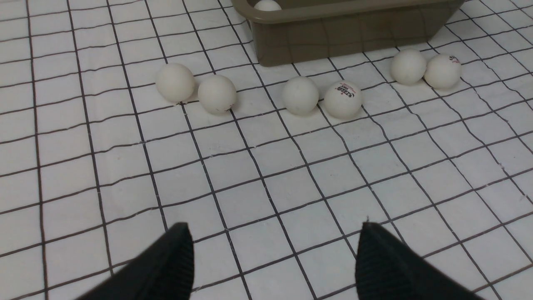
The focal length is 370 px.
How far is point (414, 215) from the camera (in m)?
0.357
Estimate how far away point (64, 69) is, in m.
0.430
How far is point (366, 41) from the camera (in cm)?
46.7
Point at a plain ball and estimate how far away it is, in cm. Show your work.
Pixel: (175, 77)
Endpoints: (161, 68), (189, 96)
Apparent span = √((189 - 161)² + (96 - 68)²) = 40 px
Physical span ≈ 4.1 cm
Distance = focal length × physical span / apparent span = 370 × 4.1 / 40 = 37.9 cm
